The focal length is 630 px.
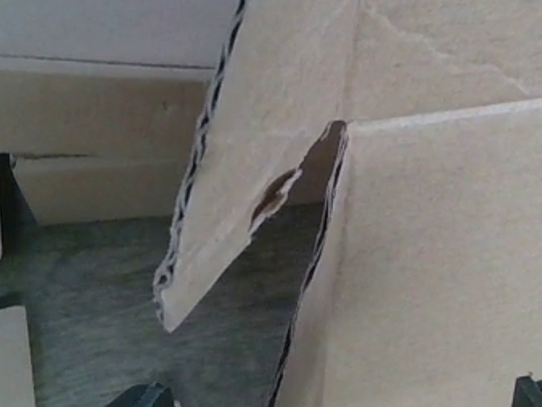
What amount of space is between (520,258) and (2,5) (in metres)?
0.195

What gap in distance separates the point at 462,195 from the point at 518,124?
19 mm

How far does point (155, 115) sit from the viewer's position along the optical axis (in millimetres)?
250

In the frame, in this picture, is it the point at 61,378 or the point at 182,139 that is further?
the point at 61,378

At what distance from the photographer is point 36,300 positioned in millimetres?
315

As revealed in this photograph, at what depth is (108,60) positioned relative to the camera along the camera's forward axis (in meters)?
0.228

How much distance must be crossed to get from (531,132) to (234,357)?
22.2 cm

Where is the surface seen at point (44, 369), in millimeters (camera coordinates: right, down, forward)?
(-103, 76, 303)

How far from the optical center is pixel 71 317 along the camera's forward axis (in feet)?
1.030

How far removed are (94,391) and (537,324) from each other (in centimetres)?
20.7

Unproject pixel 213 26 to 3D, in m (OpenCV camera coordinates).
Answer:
(-0.021, -0.067, 0.241)

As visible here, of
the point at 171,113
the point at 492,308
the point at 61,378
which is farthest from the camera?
the point at 61,378

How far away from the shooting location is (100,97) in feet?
0.780

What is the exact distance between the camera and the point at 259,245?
0.340m

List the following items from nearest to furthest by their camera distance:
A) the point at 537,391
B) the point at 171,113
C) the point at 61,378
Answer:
the point at 537,391
the point at 171,113
the point at 61,378

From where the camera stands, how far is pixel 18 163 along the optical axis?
0.275 metres

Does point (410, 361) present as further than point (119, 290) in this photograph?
No

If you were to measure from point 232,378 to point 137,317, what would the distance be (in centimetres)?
5.5

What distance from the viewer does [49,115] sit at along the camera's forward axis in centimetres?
24.6

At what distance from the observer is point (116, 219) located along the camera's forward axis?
337mm

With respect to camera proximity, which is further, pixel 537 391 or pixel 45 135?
pixel 45 135

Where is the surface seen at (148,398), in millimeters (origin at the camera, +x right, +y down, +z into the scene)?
(-17, 27, 91)

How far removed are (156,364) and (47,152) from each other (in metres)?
0.112
